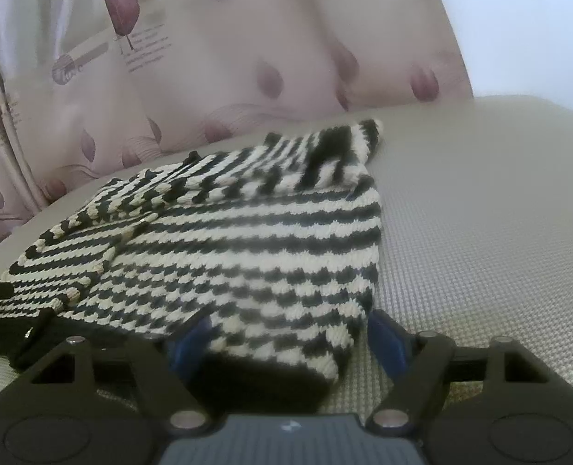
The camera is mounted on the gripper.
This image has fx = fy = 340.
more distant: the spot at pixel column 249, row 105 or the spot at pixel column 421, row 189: The spot at pixel column 249, row 105
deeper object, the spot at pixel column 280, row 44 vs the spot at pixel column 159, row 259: The spot at pixel column 280, row 44
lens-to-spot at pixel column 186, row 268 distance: 24.9 cm
